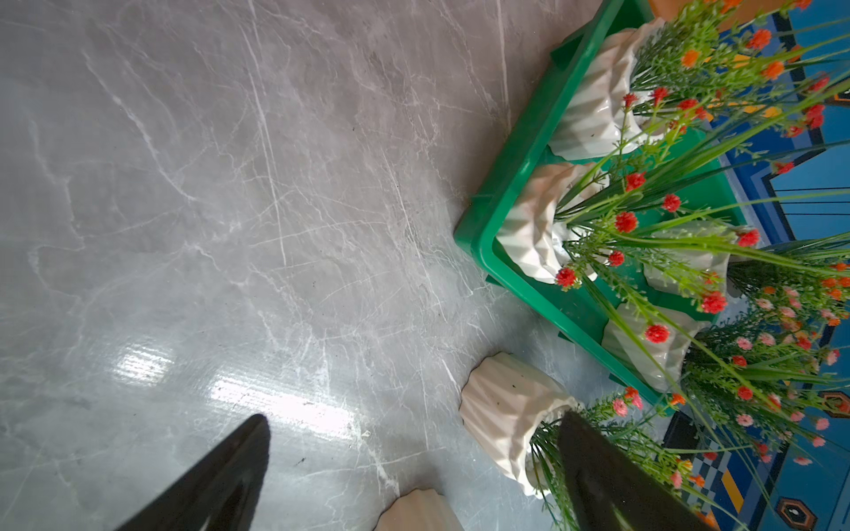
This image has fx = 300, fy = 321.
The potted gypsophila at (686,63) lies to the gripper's right.
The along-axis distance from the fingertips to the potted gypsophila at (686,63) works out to 129 millimetres.
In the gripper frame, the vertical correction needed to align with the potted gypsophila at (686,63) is 105 millimetres up.
